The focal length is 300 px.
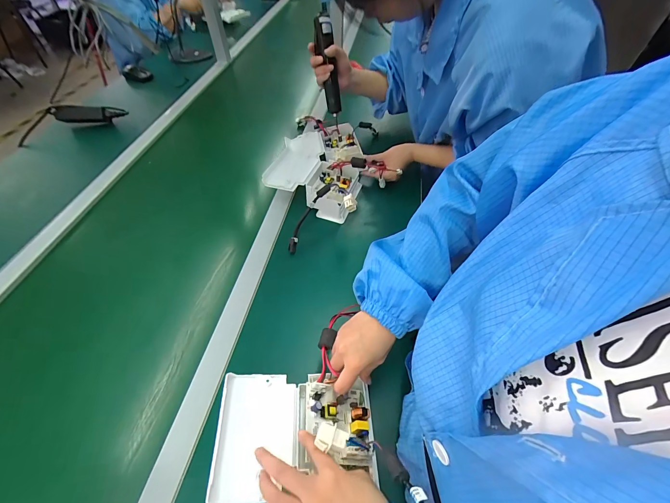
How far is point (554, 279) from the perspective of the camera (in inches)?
7.43

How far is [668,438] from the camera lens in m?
0.129

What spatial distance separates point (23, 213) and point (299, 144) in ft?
2.573

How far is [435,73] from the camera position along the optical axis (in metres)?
0.560

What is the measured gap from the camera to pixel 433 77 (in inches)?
22.29

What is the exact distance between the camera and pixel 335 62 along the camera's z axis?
2.331ft

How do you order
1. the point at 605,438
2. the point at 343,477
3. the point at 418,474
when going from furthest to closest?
the point at 418,474, the point at 343,477, the point at 605,438

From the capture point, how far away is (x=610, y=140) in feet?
0.678

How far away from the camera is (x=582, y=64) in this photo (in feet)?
1.486

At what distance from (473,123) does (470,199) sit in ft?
0.830

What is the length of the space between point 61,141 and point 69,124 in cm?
6.8

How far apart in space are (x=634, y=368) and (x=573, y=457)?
0.053 metres

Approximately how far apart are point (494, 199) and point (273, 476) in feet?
1.158

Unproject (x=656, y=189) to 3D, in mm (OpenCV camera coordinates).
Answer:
(175, -34, 166)

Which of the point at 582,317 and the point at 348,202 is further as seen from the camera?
the point at 348,202

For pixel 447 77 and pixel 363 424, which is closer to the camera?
pixel 363 424

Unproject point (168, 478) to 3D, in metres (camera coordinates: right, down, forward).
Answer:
(-0.212, 0.288, 0.388)

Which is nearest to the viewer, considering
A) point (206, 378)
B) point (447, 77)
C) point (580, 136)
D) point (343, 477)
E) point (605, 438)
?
point (605, 438)

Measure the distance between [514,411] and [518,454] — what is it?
3.2cm

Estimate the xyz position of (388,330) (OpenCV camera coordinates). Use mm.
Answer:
(66, 97, 377)

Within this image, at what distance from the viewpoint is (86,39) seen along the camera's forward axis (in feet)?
2.592

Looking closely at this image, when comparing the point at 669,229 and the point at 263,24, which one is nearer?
the point at 669,229

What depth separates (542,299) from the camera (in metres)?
0.193
